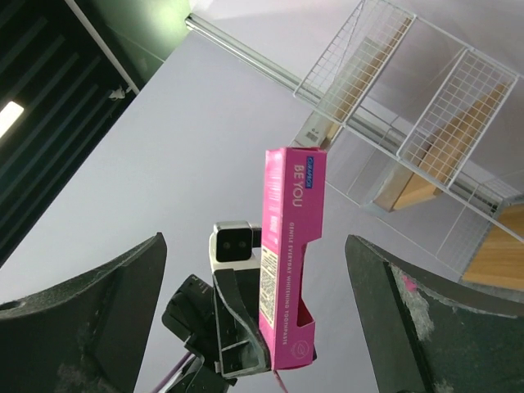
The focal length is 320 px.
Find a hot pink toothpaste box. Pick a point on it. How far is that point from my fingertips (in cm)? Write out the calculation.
Where the fingertips would meet: at (256, 242), depth ≈ 14.9 cm
Hot pink toothpaste box: at (295, 171), depth ≈ 21.5 cm
Forward = object depth - fingertip depth = 21.5 - 14.9 = 6.6 cm
Right of the fingertips ≈ 2.6 cm
Down from the fingertips ≈ -3.8 cm
Distance = √(forward² + right² + down²) = √(6.6² + 2.6² + (-3.8)²) = 8.0 cm
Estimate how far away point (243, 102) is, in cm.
86.5
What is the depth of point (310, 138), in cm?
49.7
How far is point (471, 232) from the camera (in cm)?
75.5
